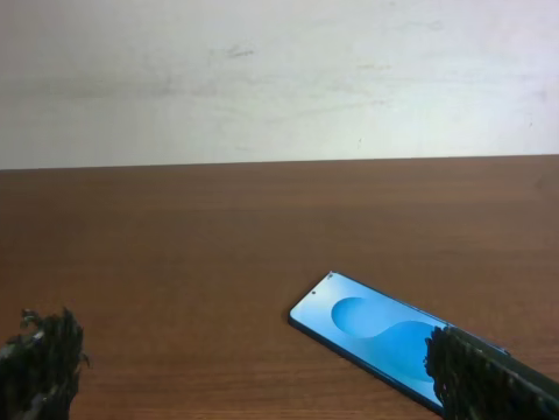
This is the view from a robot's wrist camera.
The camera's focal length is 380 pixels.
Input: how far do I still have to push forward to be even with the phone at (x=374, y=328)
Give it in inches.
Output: Around 6.5 inches
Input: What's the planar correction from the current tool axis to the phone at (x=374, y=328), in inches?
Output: 3.6 inches to the right, 5.9 inches down
